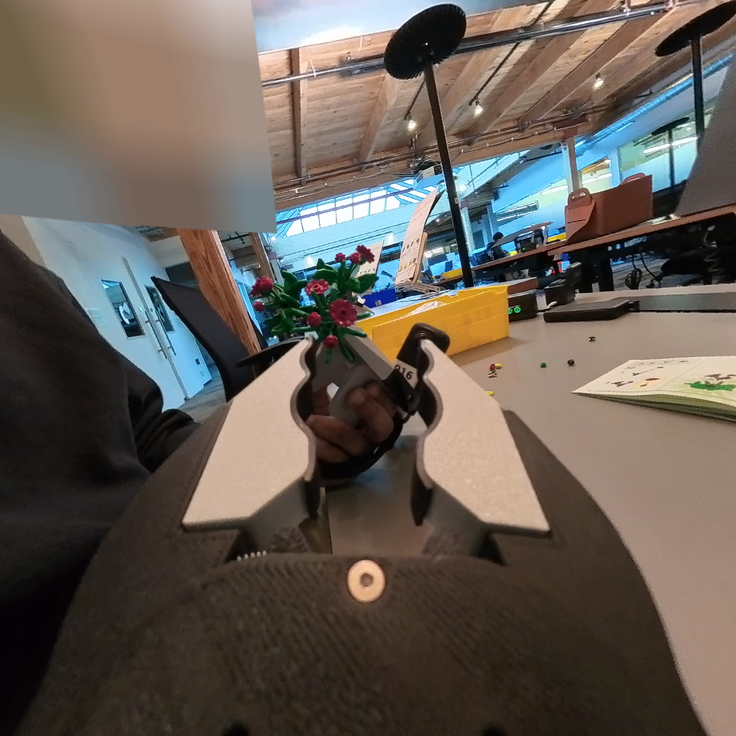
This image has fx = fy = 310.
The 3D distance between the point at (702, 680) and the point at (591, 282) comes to 2.9 m.
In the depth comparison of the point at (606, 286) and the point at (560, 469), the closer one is the point at (560, 469).
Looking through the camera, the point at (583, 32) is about 4.0 m away.
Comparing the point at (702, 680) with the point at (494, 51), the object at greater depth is the point at (494, 51).
